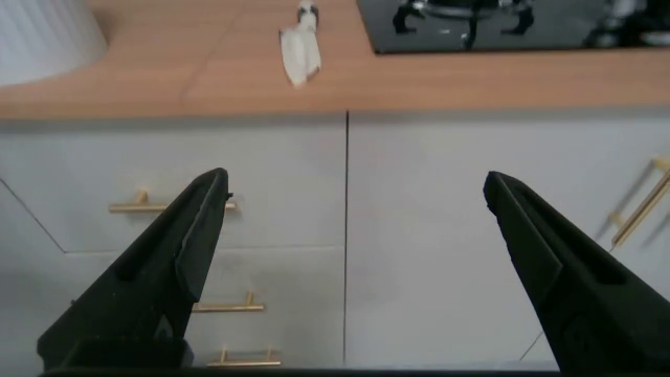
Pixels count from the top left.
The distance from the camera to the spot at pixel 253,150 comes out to 36.7 cm.
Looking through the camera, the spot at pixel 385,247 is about 52.4 cm away.
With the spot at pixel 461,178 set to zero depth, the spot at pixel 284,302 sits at 21.3 cm.
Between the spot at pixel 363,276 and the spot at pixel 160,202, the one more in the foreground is the spot at pixel 160,202.
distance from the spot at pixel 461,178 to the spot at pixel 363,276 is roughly 25.5 cm
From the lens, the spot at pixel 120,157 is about 36.5 cm away.
